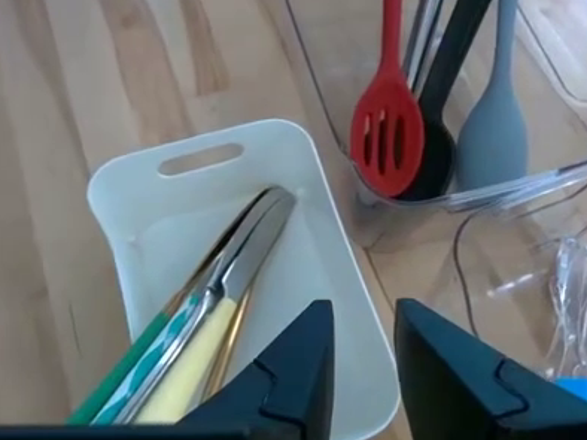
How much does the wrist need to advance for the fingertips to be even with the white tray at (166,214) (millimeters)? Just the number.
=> 232
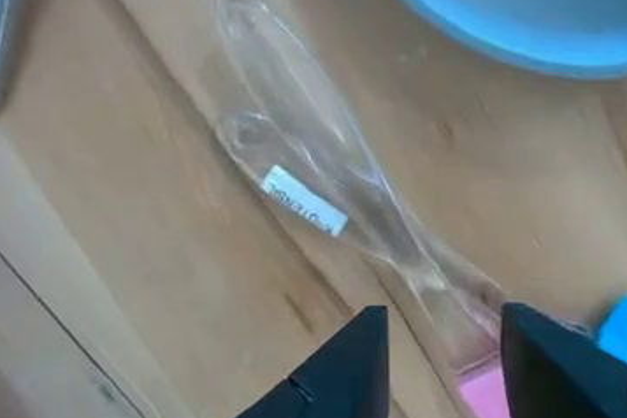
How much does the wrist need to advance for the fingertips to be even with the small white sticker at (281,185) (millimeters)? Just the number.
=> 54
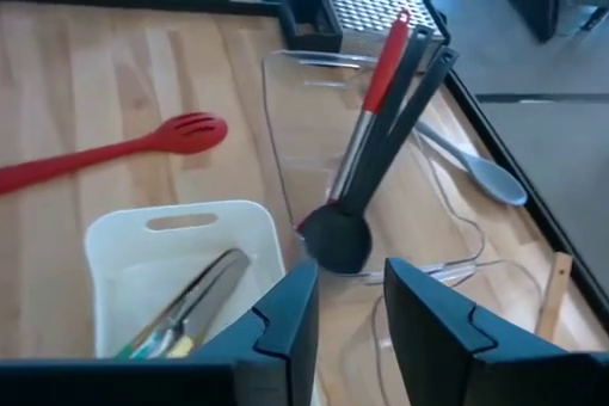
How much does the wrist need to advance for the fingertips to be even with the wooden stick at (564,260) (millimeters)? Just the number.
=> 211
